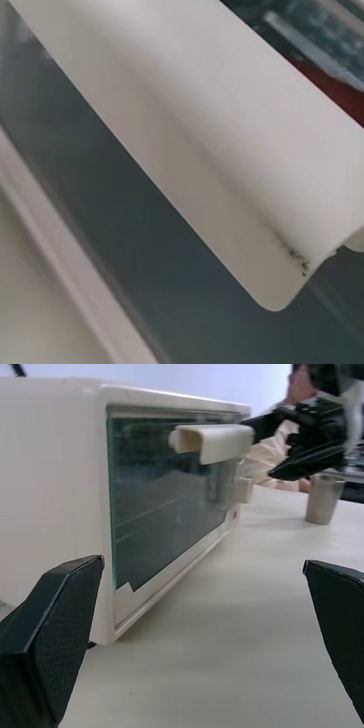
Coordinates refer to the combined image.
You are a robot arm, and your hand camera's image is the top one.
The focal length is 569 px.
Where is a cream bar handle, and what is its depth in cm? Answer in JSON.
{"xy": [168, 78], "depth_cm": 9.2}
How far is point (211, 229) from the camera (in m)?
0.092
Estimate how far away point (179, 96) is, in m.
0.091
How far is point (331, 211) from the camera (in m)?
0.074
